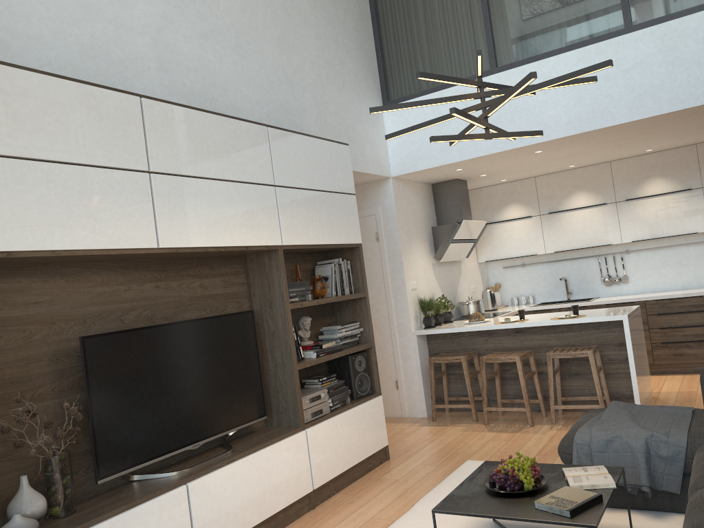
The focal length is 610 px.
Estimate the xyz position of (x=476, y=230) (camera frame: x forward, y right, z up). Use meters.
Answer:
(6.98, 1.42, 0.38)

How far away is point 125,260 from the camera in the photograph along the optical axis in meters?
3.29

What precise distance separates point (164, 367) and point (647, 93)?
4172mm

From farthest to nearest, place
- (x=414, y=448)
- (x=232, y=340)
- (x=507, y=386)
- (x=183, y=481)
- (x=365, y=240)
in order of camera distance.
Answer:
1. (x=365, y=240)
2. (x=507, y=386)
3. (x=414, y=448)
4. (x=232, y=340)
5. (x=183, y=481)

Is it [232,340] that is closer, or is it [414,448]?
[232,340]

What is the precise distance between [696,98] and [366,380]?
10.9 ft

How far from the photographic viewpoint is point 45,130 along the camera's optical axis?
2640mm

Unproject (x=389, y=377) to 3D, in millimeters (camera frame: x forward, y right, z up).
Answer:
(6192, 381, -1149)

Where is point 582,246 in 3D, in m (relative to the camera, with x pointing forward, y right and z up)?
(7.14, 2.70, 0.21)

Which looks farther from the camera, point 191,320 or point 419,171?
point 419,171

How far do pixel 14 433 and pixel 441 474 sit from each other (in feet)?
8.88

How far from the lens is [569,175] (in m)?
7.18

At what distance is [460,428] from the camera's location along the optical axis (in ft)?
17.7

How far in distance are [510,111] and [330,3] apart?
1891 mm

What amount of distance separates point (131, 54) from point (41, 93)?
100cm

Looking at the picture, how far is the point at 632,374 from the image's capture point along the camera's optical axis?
498 cm

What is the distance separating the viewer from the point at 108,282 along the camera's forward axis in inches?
125

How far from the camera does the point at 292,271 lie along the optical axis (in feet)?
14.8

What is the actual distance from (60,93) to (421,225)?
435 centimetres

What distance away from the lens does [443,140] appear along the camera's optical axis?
9.24 ft

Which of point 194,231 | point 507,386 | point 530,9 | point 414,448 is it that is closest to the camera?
point 194,231

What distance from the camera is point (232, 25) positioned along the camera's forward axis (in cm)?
432

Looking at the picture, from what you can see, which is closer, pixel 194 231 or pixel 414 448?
pixel 194 231
